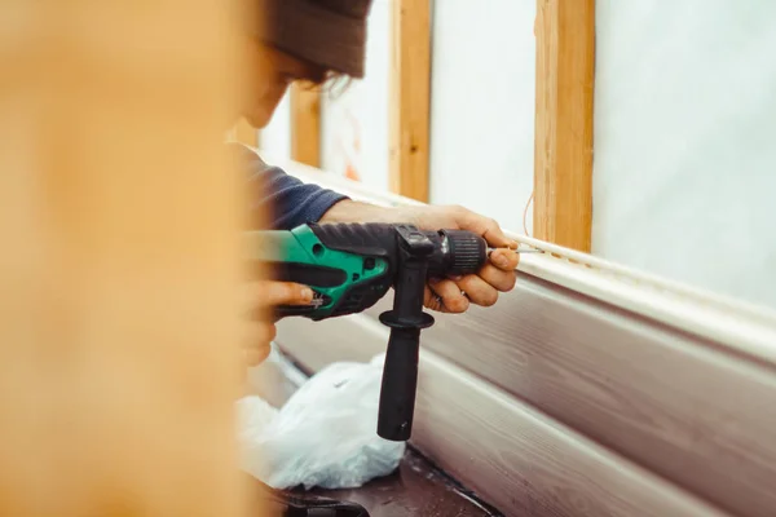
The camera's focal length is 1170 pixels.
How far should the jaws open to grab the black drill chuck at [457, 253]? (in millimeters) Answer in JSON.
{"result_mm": 44}
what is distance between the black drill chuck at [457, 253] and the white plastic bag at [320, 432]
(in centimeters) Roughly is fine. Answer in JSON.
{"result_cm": 30}
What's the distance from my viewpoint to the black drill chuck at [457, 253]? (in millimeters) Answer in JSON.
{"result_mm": 1144}
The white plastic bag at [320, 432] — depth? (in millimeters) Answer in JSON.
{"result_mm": 1309}
